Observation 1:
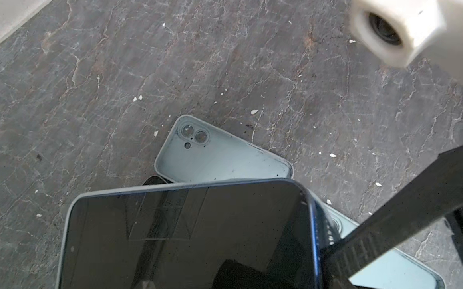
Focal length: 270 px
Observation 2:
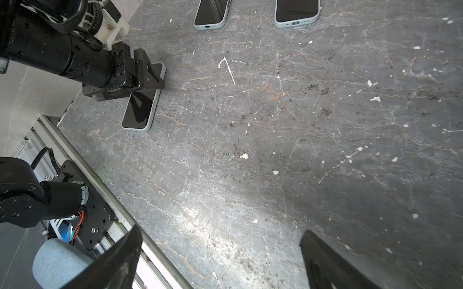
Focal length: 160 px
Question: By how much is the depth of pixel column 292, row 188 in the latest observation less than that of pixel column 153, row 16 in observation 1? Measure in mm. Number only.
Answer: 158

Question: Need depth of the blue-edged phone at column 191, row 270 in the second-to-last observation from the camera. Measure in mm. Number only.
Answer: 119

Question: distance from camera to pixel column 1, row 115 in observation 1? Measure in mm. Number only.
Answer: 355

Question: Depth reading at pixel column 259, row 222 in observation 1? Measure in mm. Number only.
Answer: 109

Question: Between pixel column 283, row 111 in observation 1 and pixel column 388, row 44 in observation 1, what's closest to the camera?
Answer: pixel column 388, row 44 in observation 1

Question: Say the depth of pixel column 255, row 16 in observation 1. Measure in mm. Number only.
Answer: 373

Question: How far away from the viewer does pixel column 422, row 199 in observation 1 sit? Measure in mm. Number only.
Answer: 85

